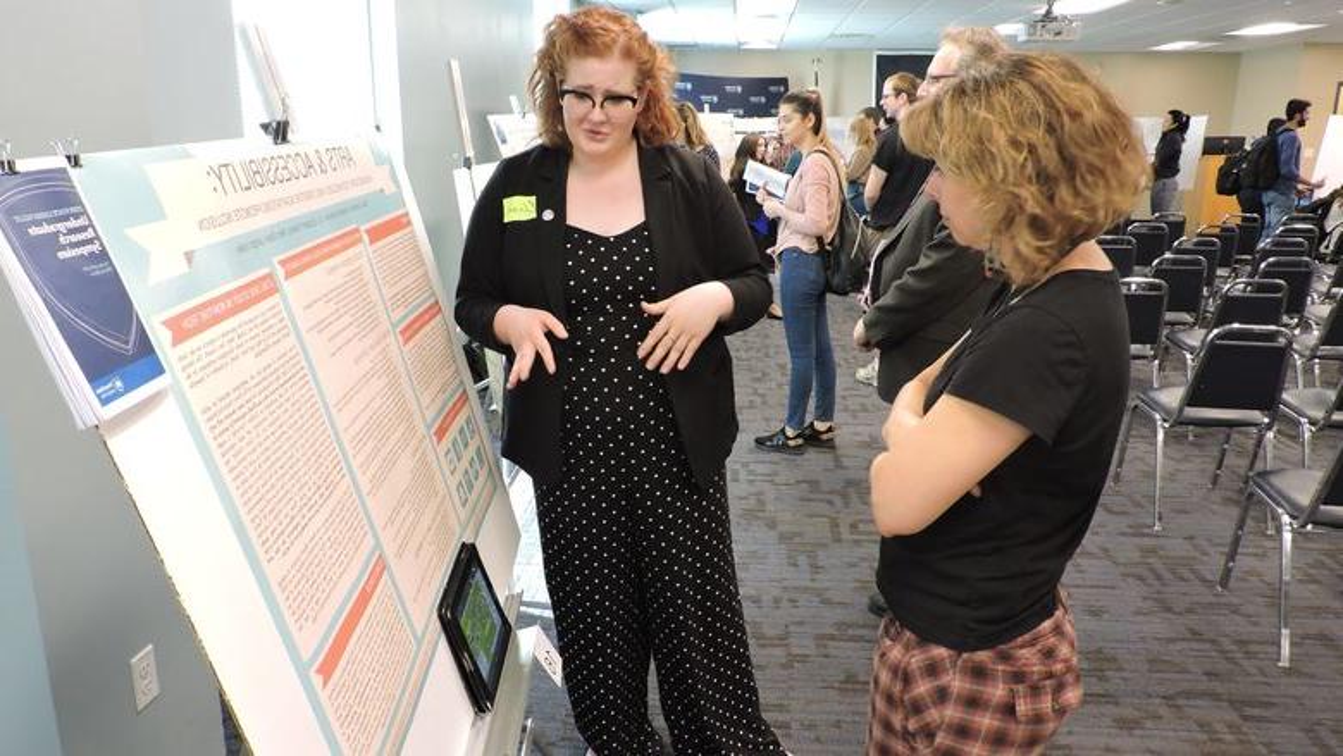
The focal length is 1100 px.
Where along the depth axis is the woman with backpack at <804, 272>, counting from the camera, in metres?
4.440 m.

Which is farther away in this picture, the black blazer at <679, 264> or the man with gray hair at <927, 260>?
The man with gray hair.

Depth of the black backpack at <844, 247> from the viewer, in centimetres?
439.0 cm.

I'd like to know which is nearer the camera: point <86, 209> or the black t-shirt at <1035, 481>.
Point <86, 209>.

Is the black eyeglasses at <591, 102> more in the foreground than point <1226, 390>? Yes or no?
Yes.

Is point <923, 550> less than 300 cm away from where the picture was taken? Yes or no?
Yes.

